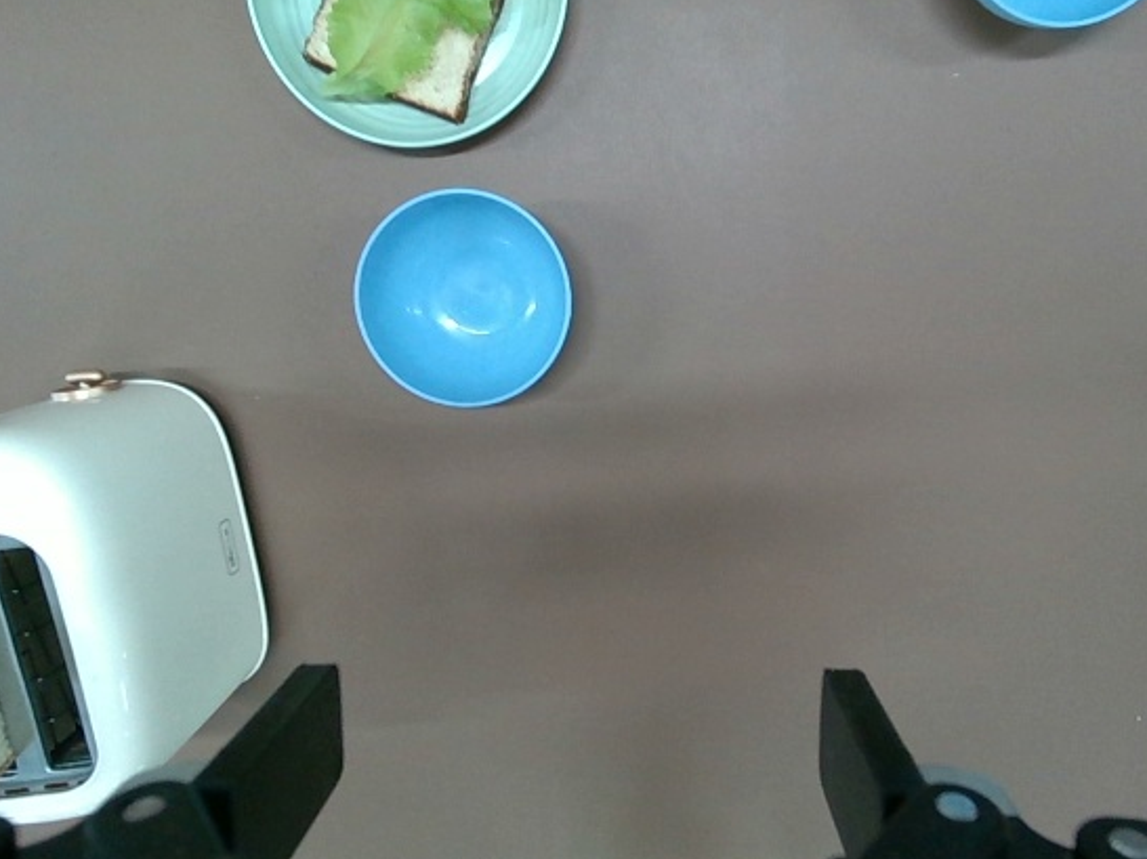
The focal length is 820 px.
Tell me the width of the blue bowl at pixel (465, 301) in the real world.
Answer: ~5.3 in
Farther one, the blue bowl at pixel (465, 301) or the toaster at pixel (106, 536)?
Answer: the blue bowl
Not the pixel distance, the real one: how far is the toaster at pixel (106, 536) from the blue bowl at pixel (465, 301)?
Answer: ~9.7 in
